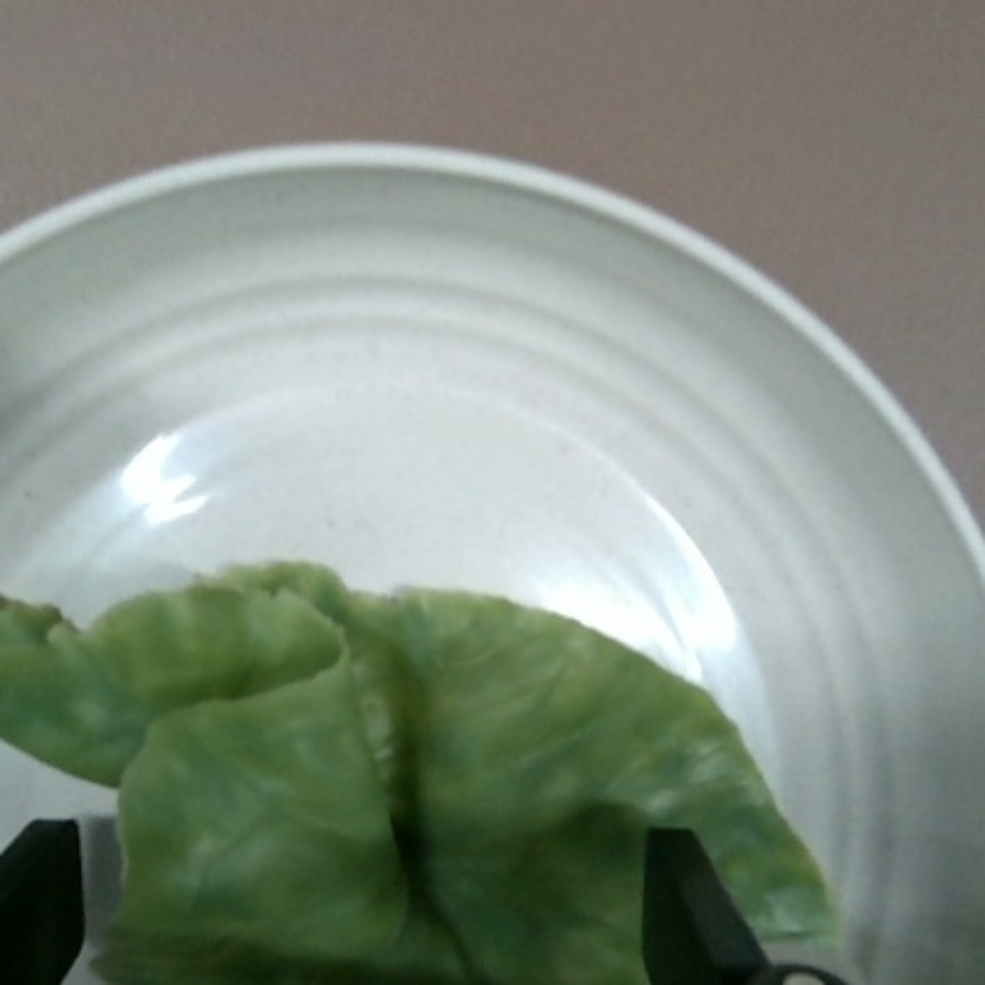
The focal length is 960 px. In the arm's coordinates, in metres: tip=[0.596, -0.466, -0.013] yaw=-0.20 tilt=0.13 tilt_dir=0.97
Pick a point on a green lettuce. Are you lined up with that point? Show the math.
Green lettuce: pixel (418, 823)
Spot straight below the gripper: (364, 873)
Gap right in the image: about 0.008 m
Gap up in the image: about 0.016 m
Image right, in the arm's axes = (cos(yaw), sin(yaw)) = (cos(-0.20), sin(-0.20)) = (0.980, -0.199)
Image up, in the arm's axes = (-sin(yaw), cos(yaw)) = (0.199, 0.980)
Move = gap right * image right + gap up * image up = 0.008 * (0.980, -0.199) + 0.016 * (0.199, 0.980) = (0.011, 0.014) m
Goal = tip + move = (0.596, -0.466) + (0.011, 0.014) = (0.607, -0.452) m
Distance to move = sqrt(0.011^2 + 0.014^2) = 0.018 m
Lined up (within 0.02 m)? 0.018 < 0.02, so yes
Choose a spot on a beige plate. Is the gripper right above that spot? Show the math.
Beige plate: pixel (366, 327)
Spot straight below the gripper: (364, 873)
Gap right in the image: about 0.002 m
Gap up in the image: about 0.089 m
Image right, in the arm's axes = (cos(yaw), sin(yaw)) = (cos(-0.20), sin(-0.20)) = (0.980, -0.199)
Image up, in the arm's axes = (-sin(yaw), cos(yaw)) = (0.199, 0.980)
Move = gap right * image right + gap up * image up = 0.002 * (0.980, -0.199) + 0.089 * (0.199, 0.980) = (0.020, 0.087) m
Goal = tip + move = (0.596, -0.466) + (0.020, 0.087) = (0.616, -0.379) m
Distance to move = sqrt(0.020^2 + 0.087^2) = 0.089 m
Lined up (within 0.02 m)? 0.089 >= 0.02, so no
